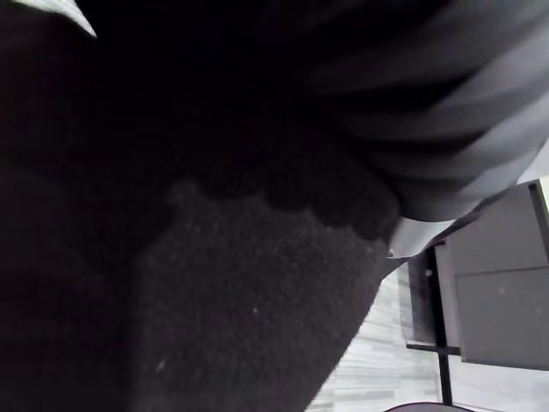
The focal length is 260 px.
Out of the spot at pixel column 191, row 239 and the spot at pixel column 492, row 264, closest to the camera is the spot at pixel column 191, row 239.
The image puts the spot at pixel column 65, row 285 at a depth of 9.3 centimeters.
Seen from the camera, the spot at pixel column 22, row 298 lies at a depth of 6.2 centimeters.
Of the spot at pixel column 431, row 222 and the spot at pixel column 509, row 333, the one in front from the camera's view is the spot at pixel column 431, row 222.
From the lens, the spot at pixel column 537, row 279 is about 100.9 centimeters away.
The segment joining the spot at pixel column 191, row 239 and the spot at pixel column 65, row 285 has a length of 4.6 centimeters.
